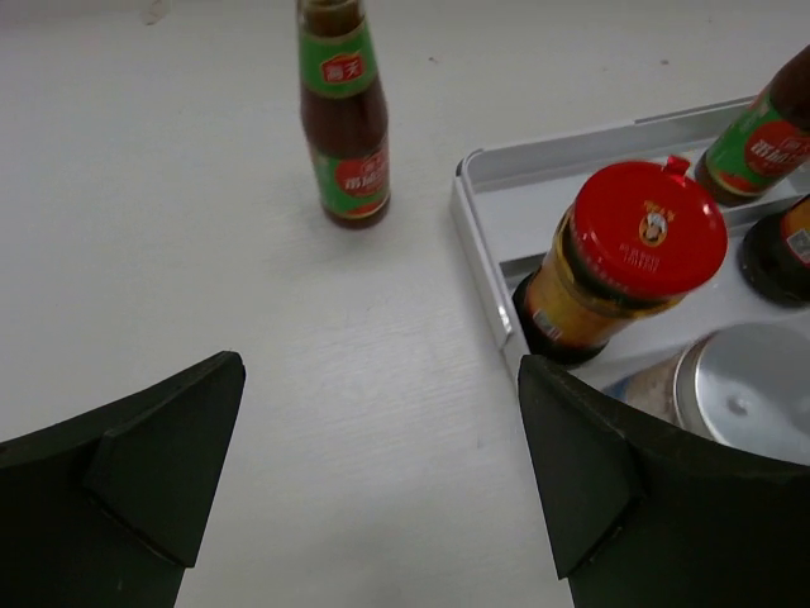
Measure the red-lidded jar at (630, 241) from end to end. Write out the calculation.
Real span ≈ 12.0 cm
Endpoints: (519, 312), (706, 193)
Apparent span = √((706 − 519)² + (312 − 193)²) = 222 px
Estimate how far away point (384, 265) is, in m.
0.36
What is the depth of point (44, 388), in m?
0.33
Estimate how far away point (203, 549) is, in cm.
29.3
